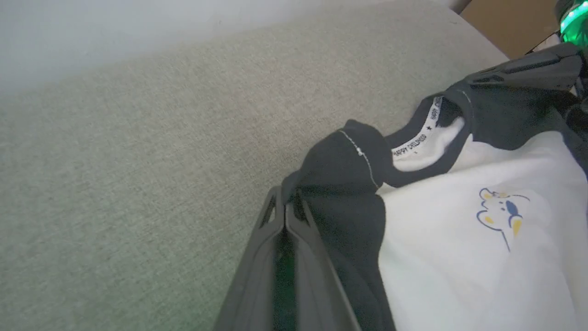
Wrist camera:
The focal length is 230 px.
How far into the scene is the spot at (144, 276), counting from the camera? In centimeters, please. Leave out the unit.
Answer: 12.2
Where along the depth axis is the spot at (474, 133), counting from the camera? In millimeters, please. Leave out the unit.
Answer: 206
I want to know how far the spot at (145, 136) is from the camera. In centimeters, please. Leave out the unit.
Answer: 16.7
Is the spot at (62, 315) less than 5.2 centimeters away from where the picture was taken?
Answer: Nope
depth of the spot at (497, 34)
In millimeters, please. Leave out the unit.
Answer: 729
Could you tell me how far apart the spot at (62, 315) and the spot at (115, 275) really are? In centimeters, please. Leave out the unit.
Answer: 2.8
